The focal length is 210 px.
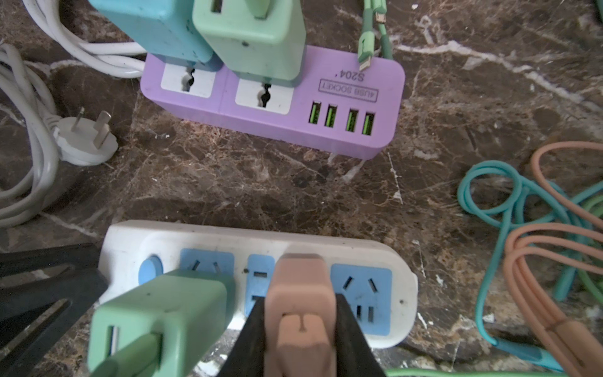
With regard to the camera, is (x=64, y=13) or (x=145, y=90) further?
(x=64, y=13)

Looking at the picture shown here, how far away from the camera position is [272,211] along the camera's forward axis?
152 millimetres

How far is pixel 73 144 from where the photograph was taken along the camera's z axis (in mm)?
136

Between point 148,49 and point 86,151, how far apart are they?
8.0 cm

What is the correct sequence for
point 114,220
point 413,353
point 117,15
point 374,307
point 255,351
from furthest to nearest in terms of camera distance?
point 114,220 > point 413,353 > point 374,307 > point 117,15 > point 255,351

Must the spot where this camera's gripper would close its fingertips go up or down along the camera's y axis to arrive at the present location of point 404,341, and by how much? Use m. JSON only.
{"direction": "down", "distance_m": 0.046}

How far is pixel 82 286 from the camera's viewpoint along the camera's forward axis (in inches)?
4.55

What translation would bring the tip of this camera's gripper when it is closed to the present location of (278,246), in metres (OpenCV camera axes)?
(-0.012, -0.018, 0.028)

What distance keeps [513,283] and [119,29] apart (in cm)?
31.0

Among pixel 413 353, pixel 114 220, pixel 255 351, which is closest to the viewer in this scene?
pixel 255 351

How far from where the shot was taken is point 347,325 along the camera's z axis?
2.75 inches

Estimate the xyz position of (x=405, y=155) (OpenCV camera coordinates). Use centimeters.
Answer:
(7.2, -2.1, 14.6)

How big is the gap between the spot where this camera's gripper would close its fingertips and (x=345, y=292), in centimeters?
3.6

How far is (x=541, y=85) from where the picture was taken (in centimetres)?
14.1

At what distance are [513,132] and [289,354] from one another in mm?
184

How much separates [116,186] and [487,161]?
26.3 cm

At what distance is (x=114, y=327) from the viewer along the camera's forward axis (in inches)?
3.51

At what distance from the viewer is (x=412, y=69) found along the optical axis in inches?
5.87

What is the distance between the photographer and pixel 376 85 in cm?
12.0

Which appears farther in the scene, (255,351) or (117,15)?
(117,15)

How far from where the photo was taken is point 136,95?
6.53 inches

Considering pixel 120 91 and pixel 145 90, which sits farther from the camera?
pixel 120 91

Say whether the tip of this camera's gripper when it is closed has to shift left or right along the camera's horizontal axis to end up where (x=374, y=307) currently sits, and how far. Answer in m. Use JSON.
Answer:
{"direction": "right", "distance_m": 0.042}

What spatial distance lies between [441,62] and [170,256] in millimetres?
216

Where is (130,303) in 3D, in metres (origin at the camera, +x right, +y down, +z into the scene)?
(-0.075, 0.048, 0.093)

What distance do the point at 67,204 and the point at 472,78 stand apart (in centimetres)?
31.5

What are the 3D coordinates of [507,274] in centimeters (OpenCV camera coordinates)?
(10.7, 4.3, 11.0)
